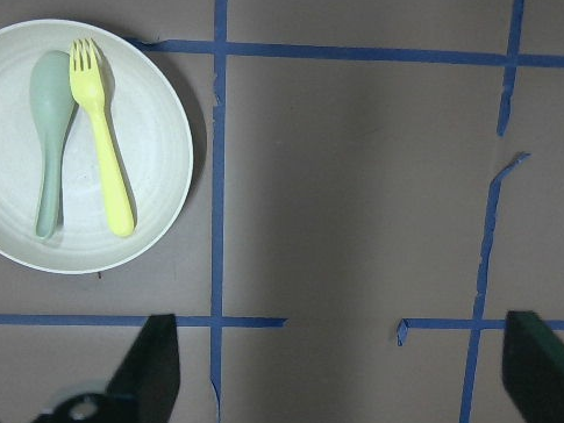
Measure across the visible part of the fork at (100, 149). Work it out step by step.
Real size ~ 15.8 cm
Edge pixels: (78, 39), (119, 236)
Size in pixels = sqrt((119 - 78)**2 + (236 - 39)**2) = 201 px
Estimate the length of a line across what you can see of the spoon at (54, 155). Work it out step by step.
Real size ~ 14.1 cm
Edge pixels: (50, 51), (57, 223)
Size in pixels = sqrt((57 - 50)**2 + (223 - 51)**2) = 172 px
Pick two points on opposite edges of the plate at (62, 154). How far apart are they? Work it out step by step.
Real size ~ 20.3 cm
Edge pixels: (62, 20), (62, 272)
Size in pixels = 272 - 20 = 252 px
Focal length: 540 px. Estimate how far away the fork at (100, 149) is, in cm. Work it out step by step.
Distance = focal length * real size / size in pixels = 540 * 15.8 / 201 = 42.4 cm
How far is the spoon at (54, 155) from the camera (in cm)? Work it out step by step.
Distance = focal length * real size / size in pixels = 540 * 14.1 / 172 = 44.3 cm
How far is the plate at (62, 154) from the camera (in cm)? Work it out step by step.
Distance = focal length * real size / size in pixels = 540 * 20.3 / 252 = 43.5 cm
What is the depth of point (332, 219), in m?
0.47
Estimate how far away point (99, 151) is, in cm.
43.5
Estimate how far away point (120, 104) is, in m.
0.44
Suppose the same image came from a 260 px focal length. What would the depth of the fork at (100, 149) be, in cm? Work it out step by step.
Distance = focal length * real size / size in pixels = 260 * 15.8 / 201 = 20.4 cm
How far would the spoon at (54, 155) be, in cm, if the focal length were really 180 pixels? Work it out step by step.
Distance = focal length * real size / size in pixels = 180 * 14.1 / 172 = 14.8 cm
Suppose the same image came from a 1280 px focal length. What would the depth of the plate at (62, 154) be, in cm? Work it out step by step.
Distance = focal length * real size / size in pixels = 1280 * 20.3 / 252 = 103.1 cm
